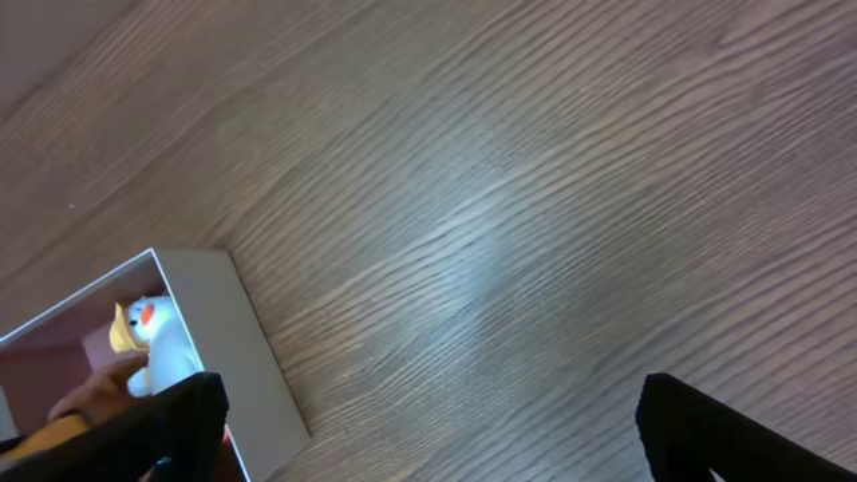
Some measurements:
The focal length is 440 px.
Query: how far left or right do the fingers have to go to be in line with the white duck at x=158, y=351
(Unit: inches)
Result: Relative to the jaws, the side-to-side position of the white duck at x=158, y=351 is 8.4 inches to the left.
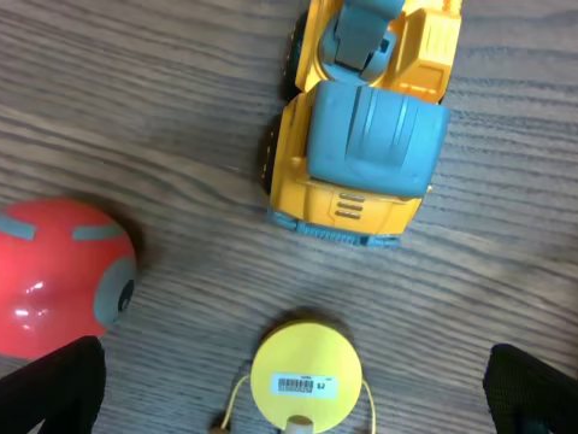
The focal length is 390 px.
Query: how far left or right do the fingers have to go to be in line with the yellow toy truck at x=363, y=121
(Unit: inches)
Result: Relative to the jaws, the side-to-side position of the yellow toy truck at x=363, y=121 is 0.8 inches to the right.
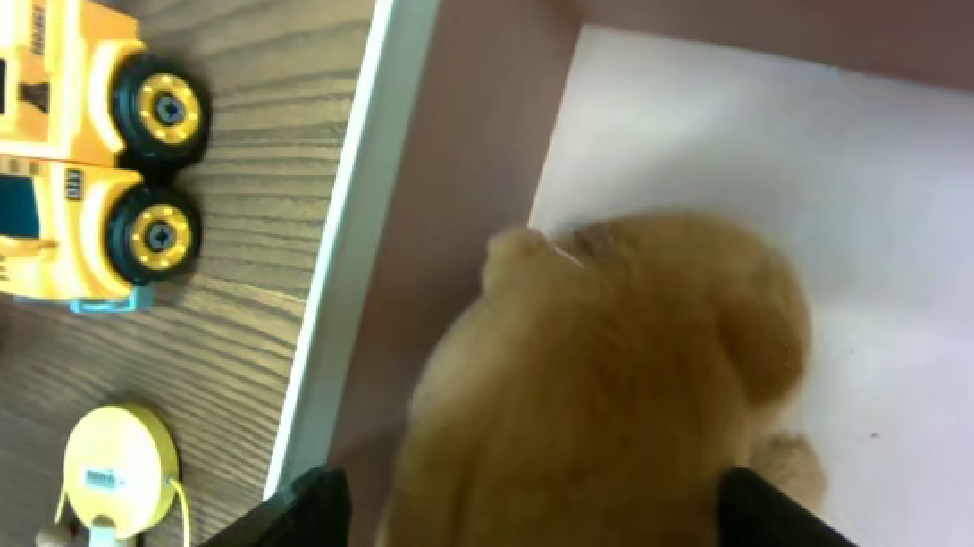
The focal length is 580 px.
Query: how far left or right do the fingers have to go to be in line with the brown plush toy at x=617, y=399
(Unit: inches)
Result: Relative to the jaws, the side-to-side position of the brown plush toy at x=617, y=399 is 0.6 inches to the right.
